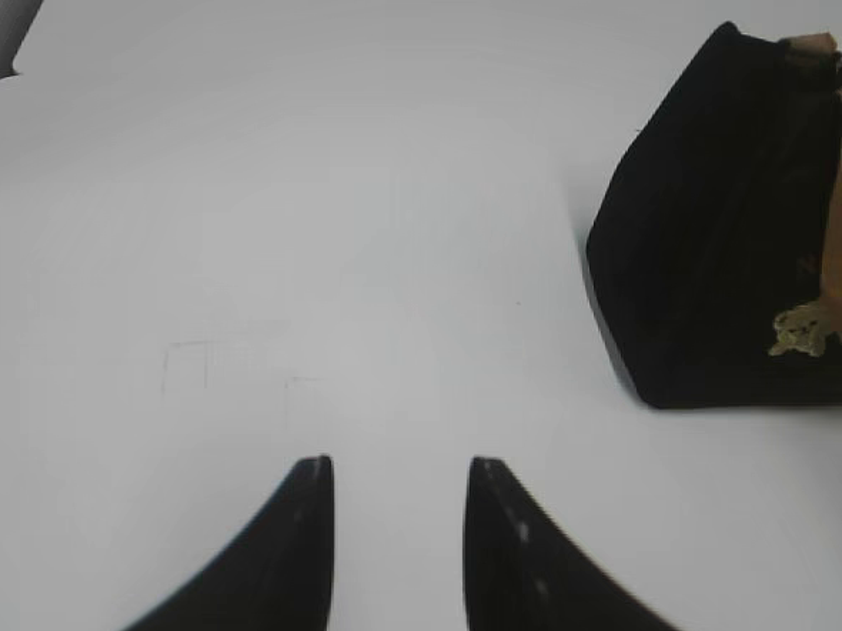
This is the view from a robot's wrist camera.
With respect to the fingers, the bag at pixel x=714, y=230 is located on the right.
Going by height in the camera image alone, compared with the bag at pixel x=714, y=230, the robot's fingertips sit lower.
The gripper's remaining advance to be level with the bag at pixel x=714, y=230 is 176 millimetres.
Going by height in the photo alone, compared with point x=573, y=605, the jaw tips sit higher.
